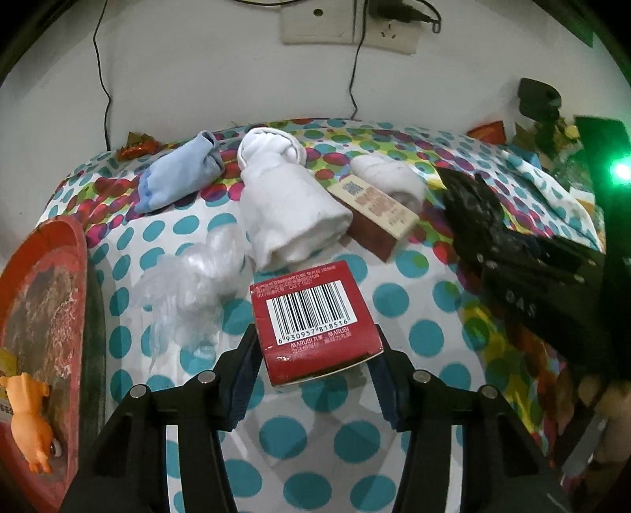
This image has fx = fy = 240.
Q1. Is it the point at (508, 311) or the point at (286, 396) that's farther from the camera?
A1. I think the point at (286, 396).

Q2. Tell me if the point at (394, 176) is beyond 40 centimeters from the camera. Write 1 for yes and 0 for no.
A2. 0

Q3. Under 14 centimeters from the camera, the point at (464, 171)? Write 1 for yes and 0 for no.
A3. 0

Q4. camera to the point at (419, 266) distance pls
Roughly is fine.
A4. Maybe 16 centimeters.

